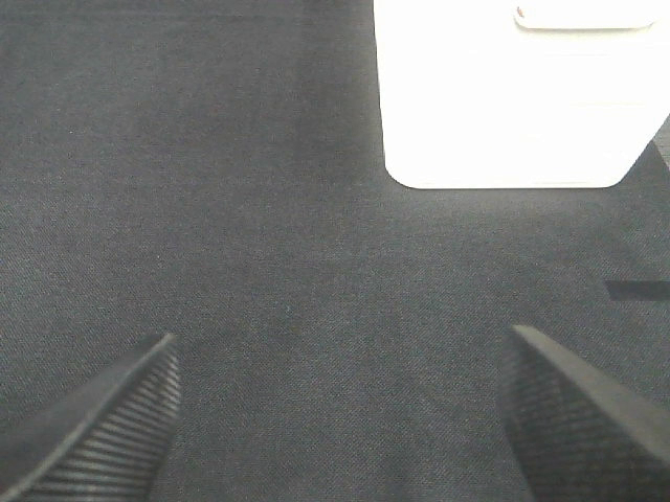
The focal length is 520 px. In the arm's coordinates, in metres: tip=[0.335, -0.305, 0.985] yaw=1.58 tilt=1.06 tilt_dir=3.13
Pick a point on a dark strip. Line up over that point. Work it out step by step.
Dark strip: pixel (638, 289)
Going straight down, the gripper lands: below the picture
Error right in the picture: about 0.257 m
Error up in the picture: about 0.177 m
Picture right, in the arm's axes = (cos(yaw), sin(yaw)) = (cos(1.58), sin(1.58)) = (-0.009, 1.000)
Picture up, in the arm's axes = (-sin(yaw), cos(yaw)) = (-1.000, -0.009)
Move = error right * picture right + error up * picture up = 0.257 * (-0.009, 1.000) + 0.177 * (-1.000, -0.009) = (-0.179, 0.255) m
Target = tip + move = (0.335, -0.305) + (-0.179, 0.255) = (0.156, -0.050) m
Distance to move = sqrt((-0.179)^2 + 0.255^2) = 0.312 m
Lined up already (within 0.02 m)? 0.312 >= 0.02, so no
